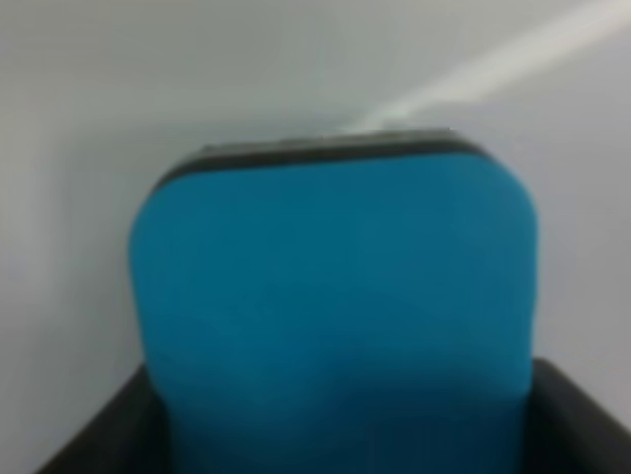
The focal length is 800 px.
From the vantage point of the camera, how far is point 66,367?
0.440 feet

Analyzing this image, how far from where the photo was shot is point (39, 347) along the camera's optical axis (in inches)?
5.30

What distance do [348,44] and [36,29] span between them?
0.050 m

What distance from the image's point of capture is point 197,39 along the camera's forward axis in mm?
125

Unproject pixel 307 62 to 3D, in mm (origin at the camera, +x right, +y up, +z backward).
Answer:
(-1, 27, -124)

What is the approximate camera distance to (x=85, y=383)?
5.31 inches

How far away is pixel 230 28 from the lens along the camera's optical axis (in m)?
0.125

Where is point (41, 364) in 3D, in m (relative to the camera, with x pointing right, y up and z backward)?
(-0.046, -0.022, -0.135)

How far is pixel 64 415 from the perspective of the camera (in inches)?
5.35

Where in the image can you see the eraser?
(334, 303)

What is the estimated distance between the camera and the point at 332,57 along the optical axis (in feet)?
0.407

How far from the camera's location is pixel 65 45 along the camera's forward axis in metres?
0.129

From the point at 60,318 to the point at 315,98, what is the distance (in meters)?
0.056
